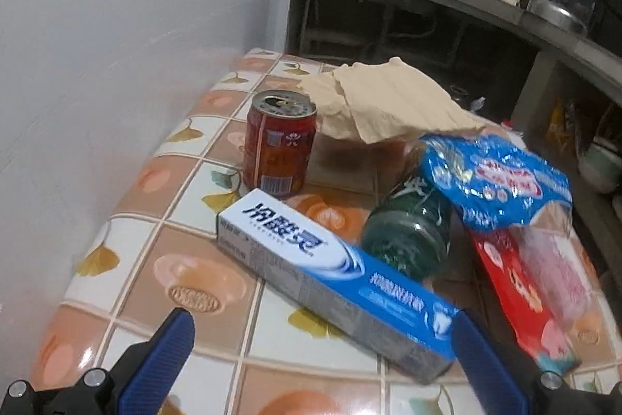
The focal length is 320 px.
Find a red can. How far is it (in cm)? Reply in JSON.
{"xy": [279, 144], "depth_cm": 26.3}
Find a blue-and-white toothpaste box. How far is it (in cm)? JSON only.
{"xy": [333, 281], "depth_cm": 20.9}
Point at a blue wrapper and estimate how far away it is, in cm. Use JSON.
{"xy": [494, 178], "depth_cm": 24.7}
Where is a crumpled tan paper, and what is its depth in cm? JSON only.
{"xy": [385, 96], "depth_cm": 28.2}
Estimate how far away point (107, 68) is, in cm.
21.6
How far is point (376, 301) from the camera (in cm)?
20.2
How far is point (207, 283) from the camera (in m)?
0.23
